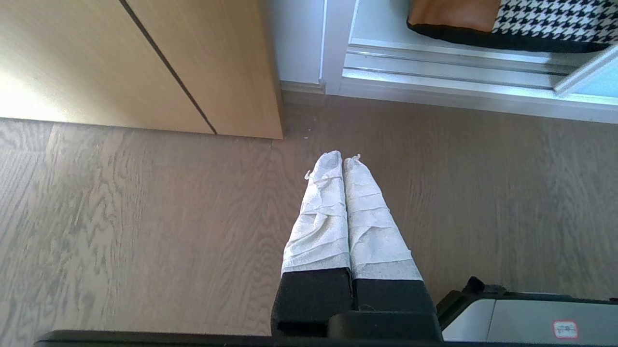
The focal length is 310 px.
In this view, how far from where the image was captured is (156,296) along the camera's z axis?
2.175 feet

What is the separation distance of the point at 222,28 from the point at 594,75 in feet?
2.462

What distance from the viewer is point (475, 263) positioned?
69.6 cm

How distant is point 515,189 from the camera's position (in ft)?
2.442

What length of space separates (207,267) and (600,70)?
906 mm

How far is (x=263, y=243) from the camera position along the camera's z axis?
2.286 ft

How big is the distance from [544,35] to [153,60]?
2.478ft

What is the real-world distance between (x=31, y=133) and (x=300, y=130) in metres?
0.639

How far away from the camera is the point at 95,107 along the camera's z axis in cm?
64.4

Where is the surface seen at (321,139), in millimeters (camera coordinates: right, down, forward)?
(28, -91, 764)

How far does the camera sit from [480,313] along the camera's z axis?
0.424 meters

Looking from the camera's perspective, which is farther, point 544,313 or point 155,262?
point 155,262

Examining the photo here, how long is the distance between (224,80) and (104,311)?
54.4cm

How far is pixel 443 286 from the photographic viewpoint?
681 millimetres

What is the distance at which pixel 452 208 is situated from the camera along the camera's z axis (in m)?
0.728

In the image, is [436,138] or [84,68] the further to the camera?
[436,138]

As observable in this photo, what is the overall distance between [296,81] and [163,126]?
1.042 ft

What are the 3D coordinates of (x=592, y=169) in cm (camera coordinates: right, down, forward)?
(68.8, -1.7, 76.1)

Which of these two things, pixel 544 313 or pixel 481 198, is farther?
pixel 481 198

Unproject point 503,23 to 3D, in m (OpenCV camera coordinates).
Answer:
(0.407, -0.323, 0.656)

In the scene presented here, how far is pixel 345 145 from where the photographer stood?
0.761 m
